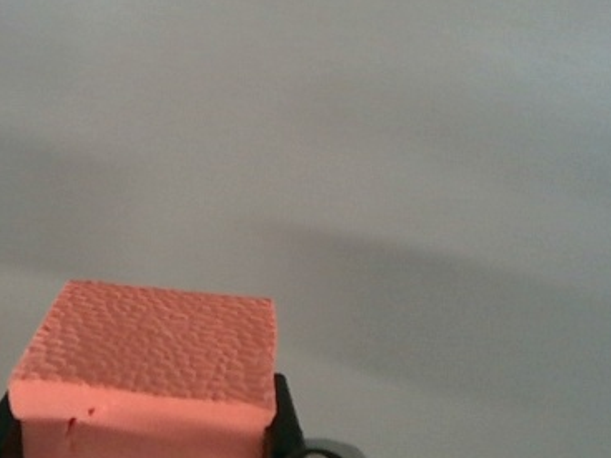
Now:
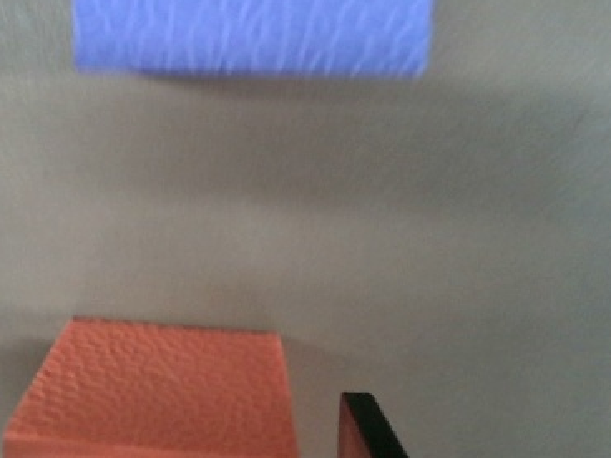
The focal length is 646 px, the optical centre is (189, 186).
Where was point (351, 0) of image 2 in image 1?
out of view
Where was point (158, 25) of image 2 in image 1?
out of view
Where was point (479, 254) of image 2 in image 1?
out of view
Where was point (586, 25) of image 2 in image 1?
[3, 72]
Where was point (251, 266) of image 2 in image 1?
out of view
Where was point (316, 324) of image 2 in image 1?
out of view
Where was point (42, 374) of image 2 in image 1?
moved
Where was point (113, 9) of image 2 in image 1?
out of view
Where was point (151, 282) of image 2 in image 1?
out of view
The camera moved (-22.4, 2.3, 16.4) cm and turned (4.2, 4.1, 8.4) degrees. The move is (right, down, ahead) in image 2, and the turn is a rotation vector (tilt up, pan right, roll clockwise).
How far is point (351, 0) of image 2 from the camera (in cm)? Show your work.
In image 1: out of view, so can't triangulate
Depth ≈ 10.7 cm
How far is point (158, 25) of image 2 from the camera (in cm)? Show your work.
In image 1: out of view, so can't triangulate
Depth ≈ 11.0 cm
